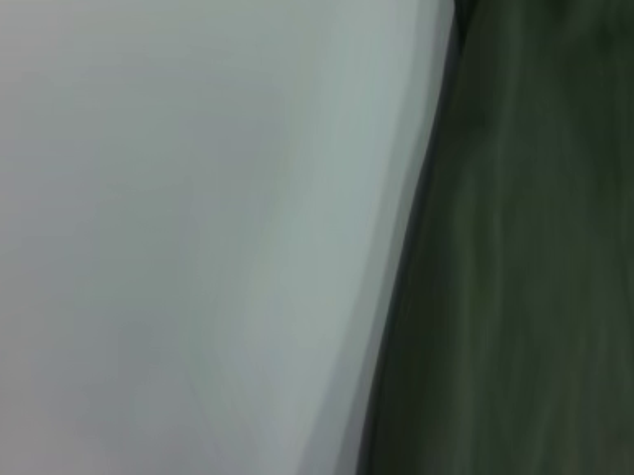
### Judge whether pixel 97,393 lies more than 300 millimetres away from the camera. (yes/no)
no

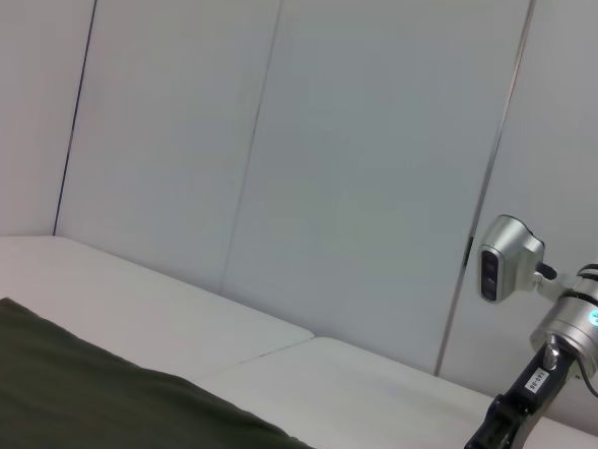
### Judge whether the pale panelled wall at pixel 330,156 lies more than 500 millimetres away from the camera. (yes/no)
yes

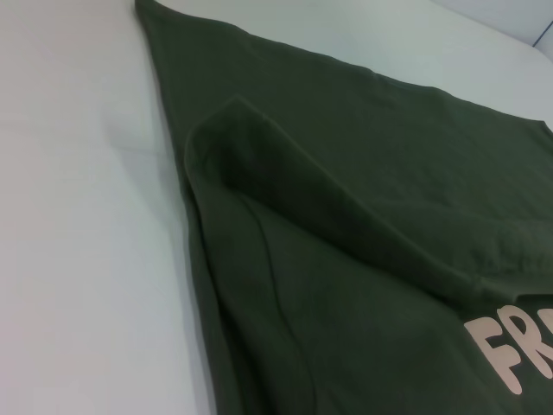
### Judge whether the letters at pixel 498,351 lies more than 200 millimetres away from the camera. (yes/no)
yes

